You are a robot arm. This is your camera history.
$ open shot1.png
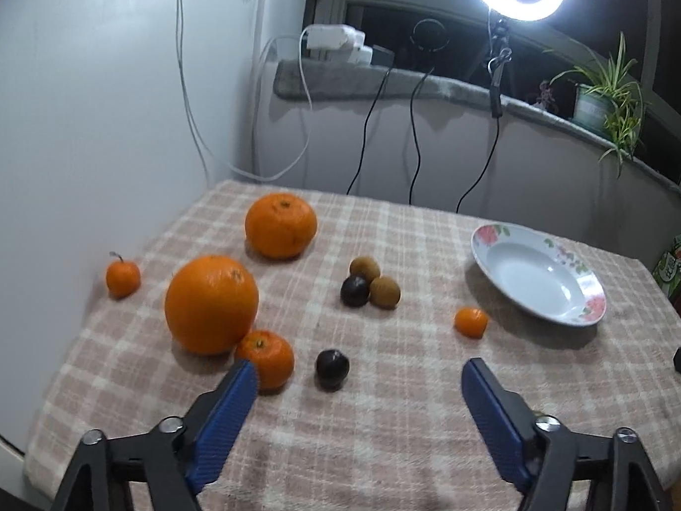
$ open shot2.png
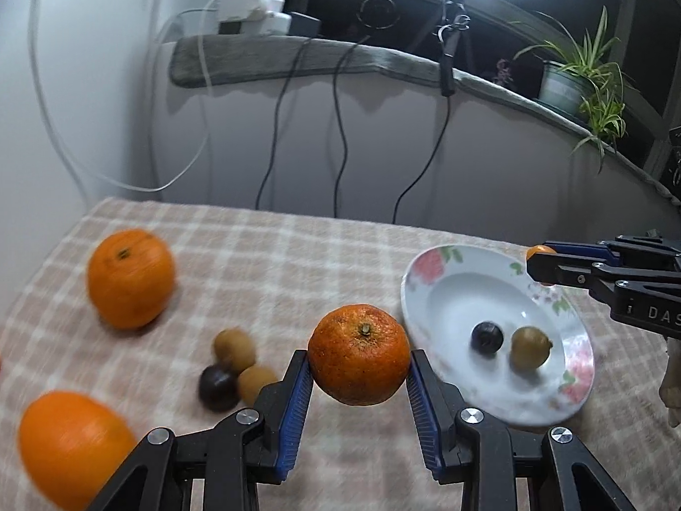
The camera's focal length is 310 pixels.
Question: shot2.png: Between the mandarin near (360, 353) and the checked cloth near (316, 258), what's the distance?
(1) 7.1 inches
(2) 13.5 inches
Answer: 1

